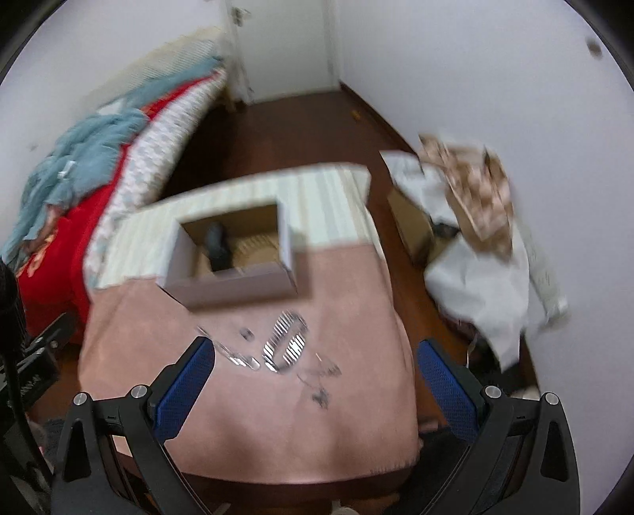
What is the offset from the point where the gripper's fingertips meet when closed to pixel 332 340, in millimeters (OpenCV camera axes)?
(20, 49, 158)

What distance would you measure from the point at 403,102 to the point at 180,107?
111.0cm

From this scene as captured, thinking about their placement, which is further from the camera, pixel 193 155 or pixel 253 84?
pixel 253 84

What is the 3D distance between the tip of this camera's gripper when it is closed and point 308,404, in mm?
168

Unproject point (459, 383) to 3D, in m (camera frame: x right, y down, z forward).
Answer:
(0.050, 0.040, 0.068)

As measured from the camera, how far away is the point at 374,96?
1288 millimetres

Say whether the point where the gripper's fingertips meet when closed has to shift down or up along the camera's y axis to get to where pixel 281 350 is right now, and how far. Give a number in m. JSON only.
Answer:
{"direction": "down", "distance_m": 0.063}

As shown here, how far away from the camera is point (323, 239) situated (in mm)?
368

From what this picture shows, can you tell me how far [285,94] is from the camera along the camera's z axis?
6.044 ft

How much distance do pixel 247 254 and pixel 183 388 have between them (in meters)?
0.304

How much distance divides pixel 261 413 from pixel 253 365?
6.1 centimetres

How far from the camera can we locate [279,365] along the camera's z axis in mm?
276

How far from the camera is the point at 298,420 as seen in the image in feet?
0.784

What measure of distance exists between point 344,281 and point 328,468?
0.789ft

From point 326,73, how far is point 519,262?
218.8cm

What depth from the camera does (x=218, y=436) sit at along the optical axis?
22.9 cm

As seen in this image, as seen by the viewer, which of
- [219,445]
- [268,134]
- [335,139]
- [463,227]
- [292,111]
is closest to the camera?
[219,445]

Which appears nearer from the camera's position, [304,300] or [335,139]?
[304,300]

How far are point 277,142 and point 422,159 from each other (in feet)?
3.062

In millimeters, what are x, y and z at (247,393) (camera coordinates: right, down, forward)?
(-81, 149, 259)

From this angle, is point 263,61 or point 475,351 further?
point 263,61

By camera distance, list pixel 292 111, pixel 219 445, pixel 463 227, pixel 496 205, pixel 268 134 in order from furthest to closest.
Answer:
pixel 292 111 > pixel 268 134 > pixel 463 227 > pixel 496 205 > pixel 219 445

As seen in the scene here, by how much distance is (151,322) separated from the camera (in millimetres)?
317

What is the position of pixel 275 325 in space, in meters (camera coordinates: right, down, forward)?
(-0.050, 0.072, 0.304)

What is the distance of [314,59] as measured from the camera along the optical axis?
156.5cm

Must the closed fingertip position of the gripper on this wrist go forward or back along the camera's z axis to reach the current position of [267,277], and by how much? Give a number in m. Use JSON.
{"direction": "forward", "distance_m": 0.152}

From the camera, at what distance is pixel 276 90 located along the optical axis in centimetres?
179.4
